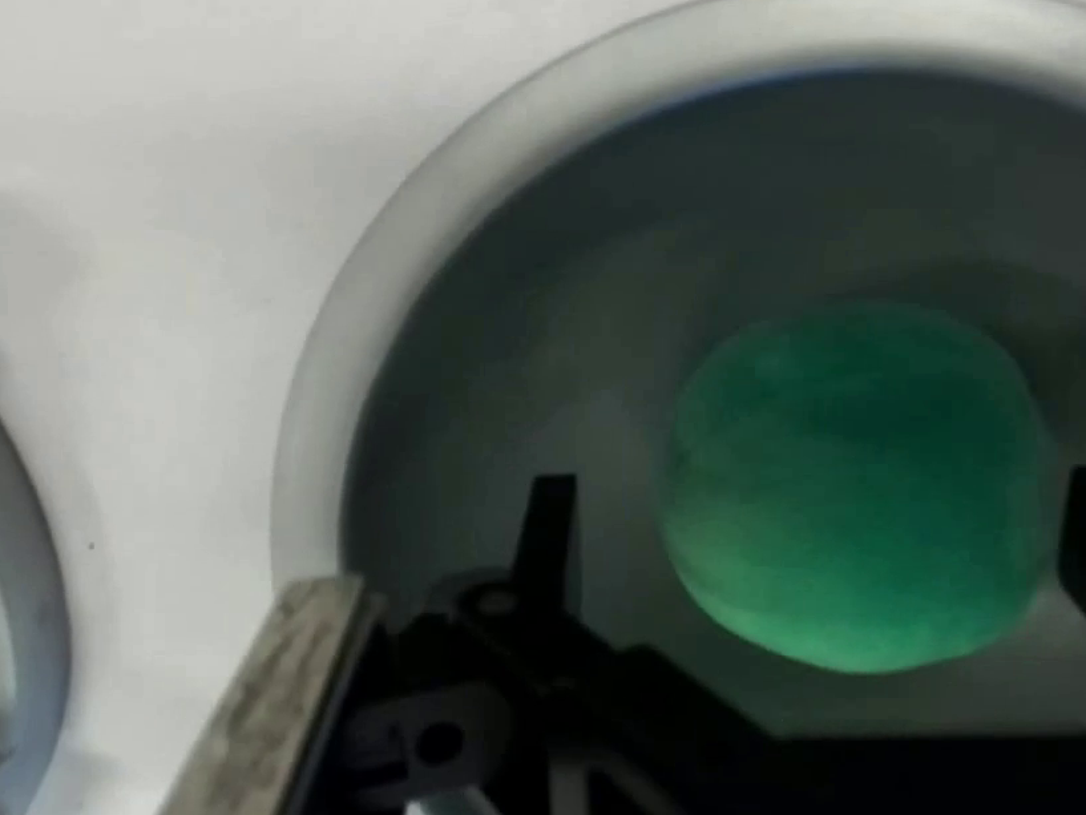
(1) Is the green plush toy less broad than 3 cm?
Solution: No
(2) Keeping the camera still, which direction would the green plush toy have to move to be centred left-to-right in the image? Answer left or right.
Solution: left
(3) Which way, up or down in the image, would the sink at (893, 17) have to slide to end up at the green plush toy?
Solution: down
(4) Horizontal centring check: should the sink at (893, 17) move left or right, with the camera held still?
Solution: left
